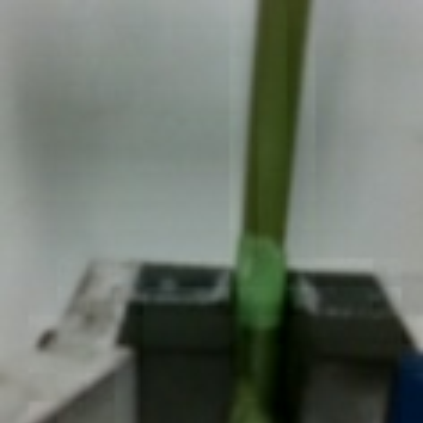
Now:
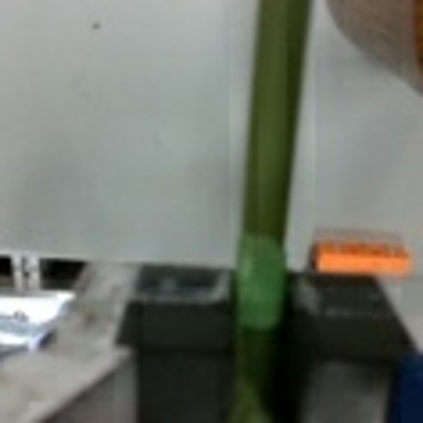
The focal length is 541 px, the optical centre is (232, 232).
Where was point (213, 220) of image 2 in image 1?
out of view
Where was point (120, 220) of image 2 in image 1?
out of view
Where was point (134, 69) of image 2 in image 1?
out of view
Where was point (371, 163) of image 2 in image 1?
out of view
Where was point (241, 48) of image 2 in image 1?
out of view
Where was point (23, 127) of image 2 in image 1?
out of view
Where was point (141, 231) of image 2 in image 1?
out of view
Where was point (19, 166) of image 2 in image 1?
out of view
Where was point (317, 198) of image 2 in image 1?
out of view
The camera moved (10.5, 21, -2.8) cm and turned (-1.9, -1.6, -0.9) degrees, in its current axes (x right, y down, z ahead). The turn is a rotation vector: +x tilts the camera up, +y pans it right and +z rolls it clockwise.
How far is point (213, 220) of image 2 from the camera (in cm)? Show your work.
Match in image 1: out of view, so can't triangulate
Depth by eye ≈ 34.3 cm
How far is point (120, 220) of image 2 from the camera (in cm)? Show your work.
Match in image 1: out of view, so can't triangulate
Depth by eye ≈ 34.3 cm
